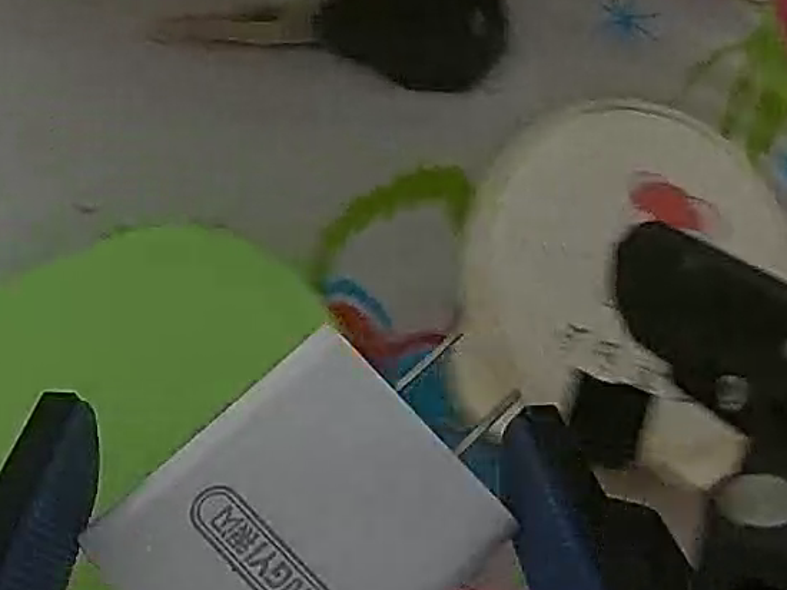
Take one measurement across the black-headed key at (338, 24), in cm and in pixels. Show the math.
True size ≈ 7.3 cm
Edge pixels: (162, 24), (510, 24)
Size in the image = 510 - 162 = 348 px
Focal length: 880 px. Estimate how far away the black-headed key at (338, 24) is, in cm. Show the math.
Distance = focal length · true size / size in the image = 880 · 7.3 / 348 = 18.5 cm
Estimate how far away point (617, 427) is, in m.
0.148
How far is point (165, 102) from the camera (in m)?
0.174
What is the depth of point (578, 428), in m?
0.148
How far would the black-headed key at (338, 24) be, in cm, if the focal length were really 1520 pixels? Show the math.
Distance = focal length · true size / size in the image = 1520 · 7.3 / 348 = 31.9 cm
